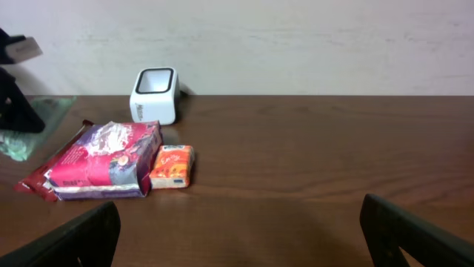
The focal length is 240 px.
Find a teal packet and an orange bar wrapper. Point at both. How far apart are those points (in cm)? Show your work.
Teal packet: pixel (20, 143), depth: about 33.4 cm
Orange bar wrapper: pixel (175, 159), depth: about 34.4 cm
Gap across the image: about 21.7 cm
Depth gap = 34.4 - 33.4 = 1.0 cm
Distance = sqrt(gap across the image^2 + depth gap^2) = sqrt(21.7^2 + 1.0^2) = 21.7 cm
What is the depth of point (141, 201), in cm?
32.0
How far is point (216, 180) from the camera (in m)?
0.35
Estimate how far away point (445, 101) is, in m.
0.55
